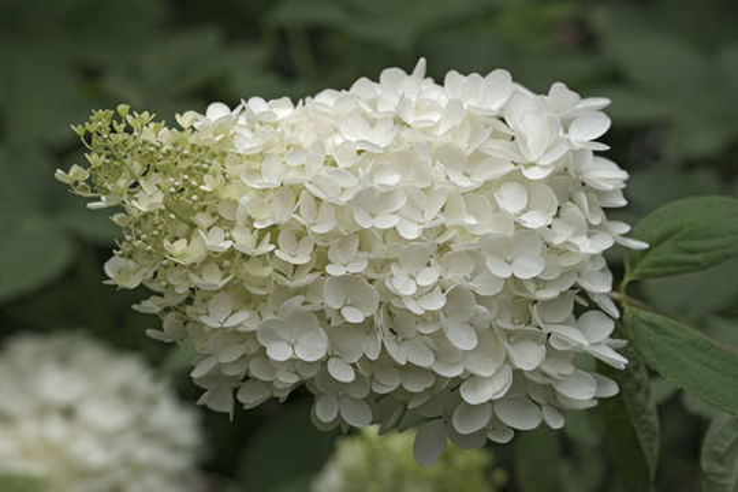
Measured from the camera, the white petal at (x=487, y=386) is 22.0 inches away.
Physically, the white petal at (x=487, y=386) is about 0.8 inches in length.
